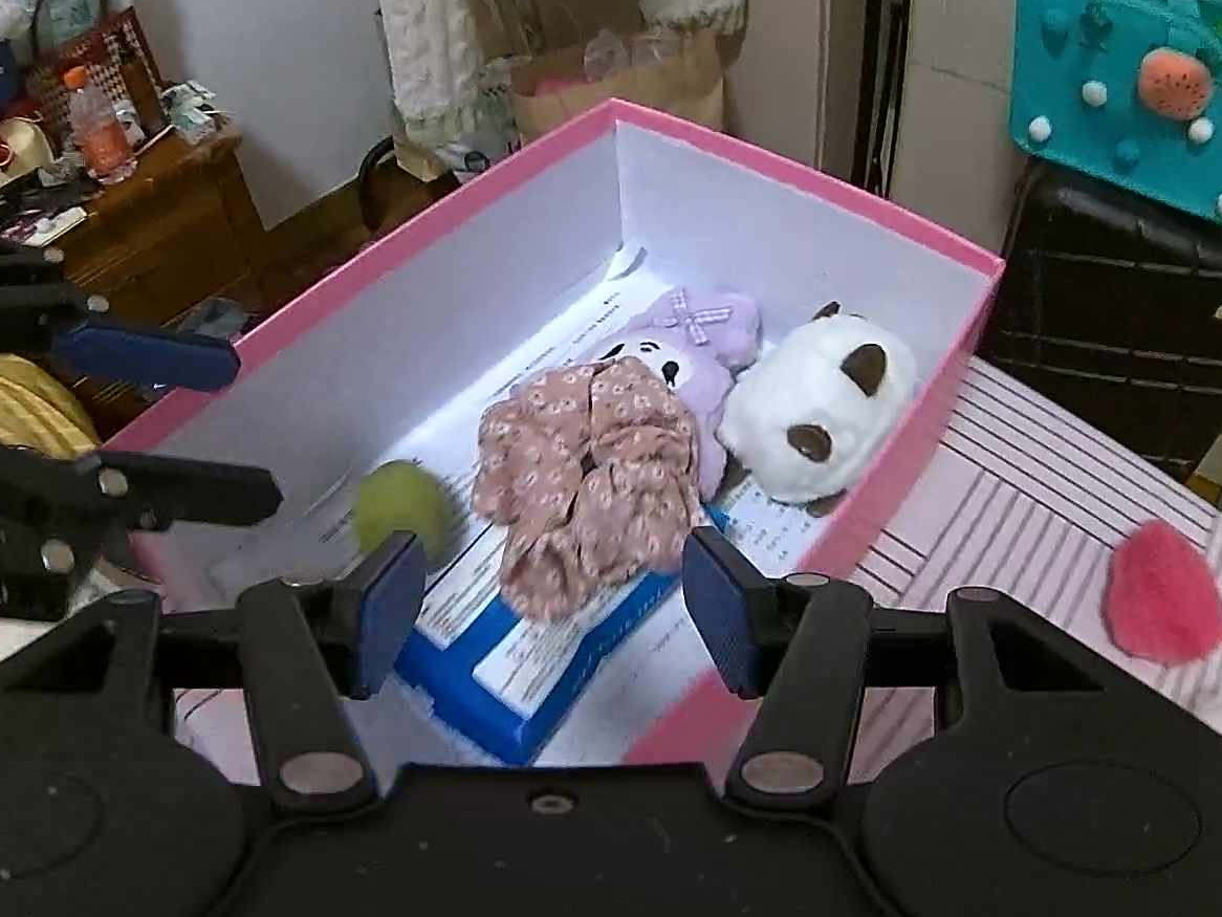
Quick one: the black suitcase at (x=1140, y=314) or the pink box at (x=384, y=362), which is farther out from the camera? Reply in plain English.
Looks like the black suitcase.

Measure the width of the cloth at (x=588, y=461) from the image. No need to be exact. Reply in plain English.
About 3 inches, judging by the image.

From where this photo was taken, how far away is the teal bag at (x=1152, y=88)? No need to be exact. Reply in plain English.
21 inches or so.

